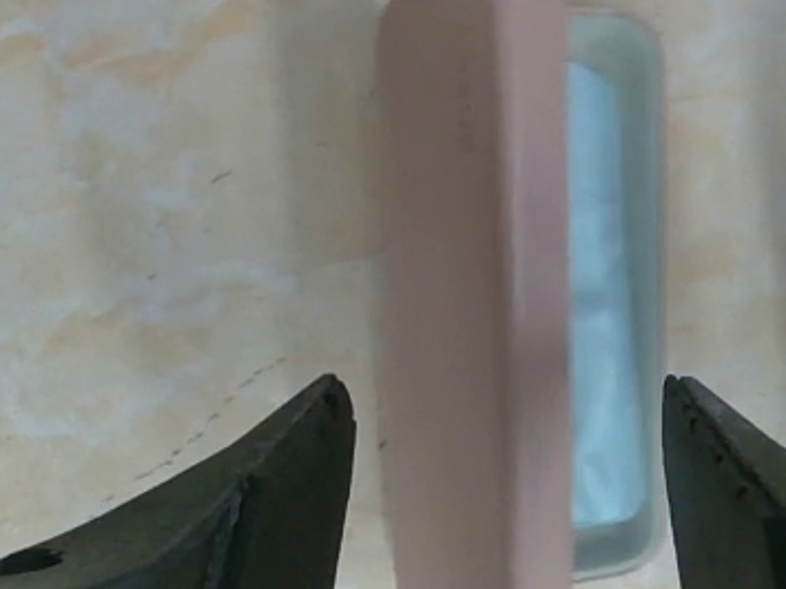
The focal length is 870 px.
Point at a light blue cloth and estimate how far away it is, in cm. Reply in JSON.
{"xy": [612, 481], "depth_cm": 26.7}
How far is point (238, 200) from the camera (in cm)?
22.5
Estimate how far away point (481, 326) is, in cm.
16.9
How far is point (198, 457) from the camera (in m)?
0.231
